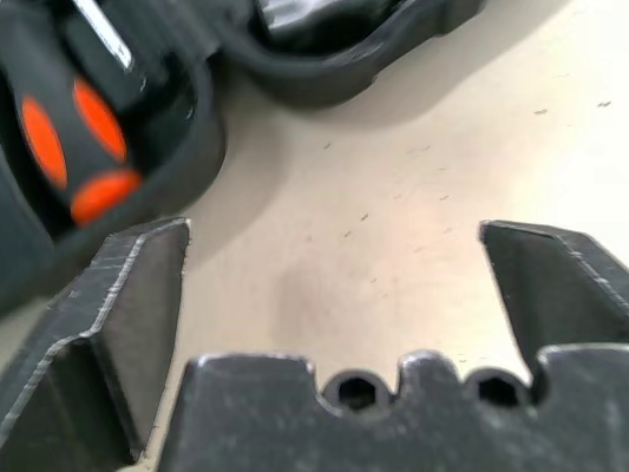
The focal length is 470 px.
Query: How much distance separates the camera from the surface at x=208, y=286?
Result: 142 millimetres.
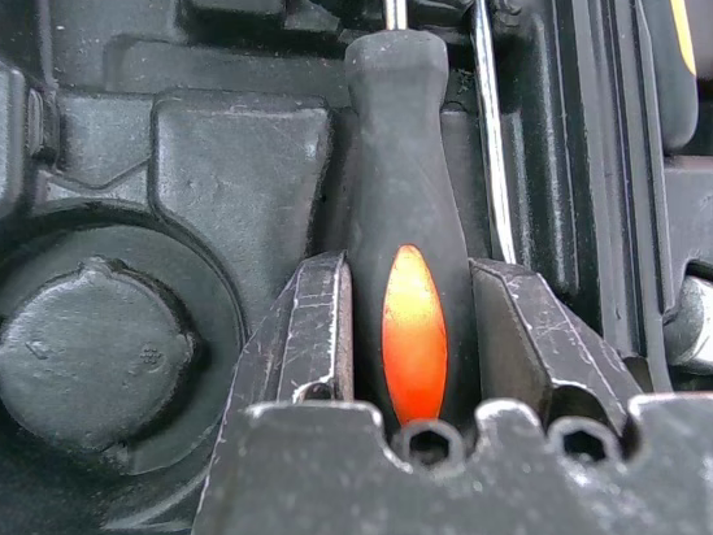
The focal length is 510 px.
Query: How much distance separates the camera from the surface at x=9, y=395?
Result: 87 millimetres.
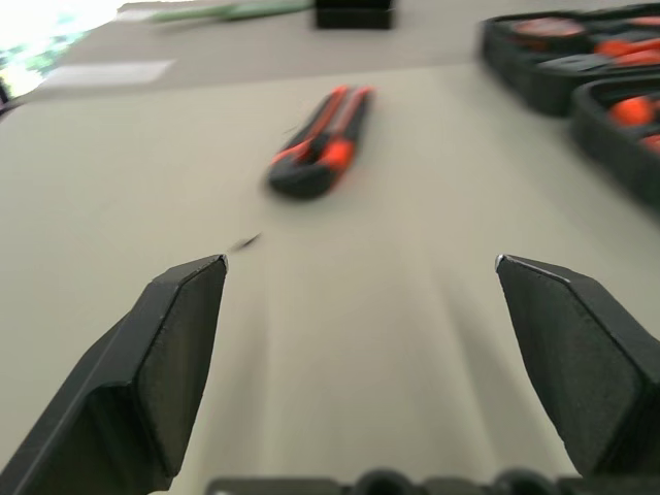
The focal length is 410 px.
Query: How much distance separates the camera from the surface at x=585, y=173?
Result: 213 millimetres.
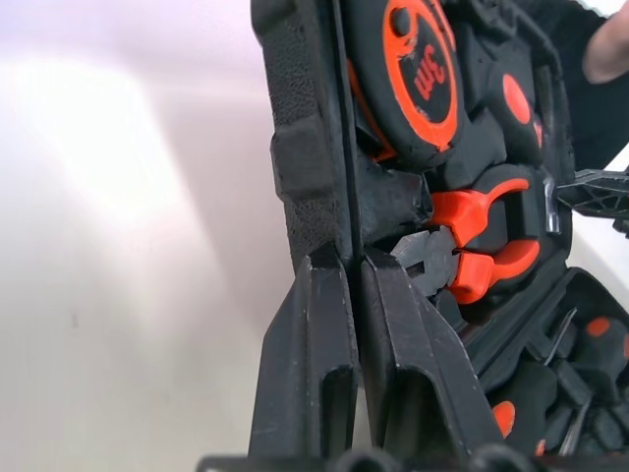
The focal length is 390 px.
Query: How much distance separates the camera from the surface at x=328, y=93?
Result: 90 millimetres.
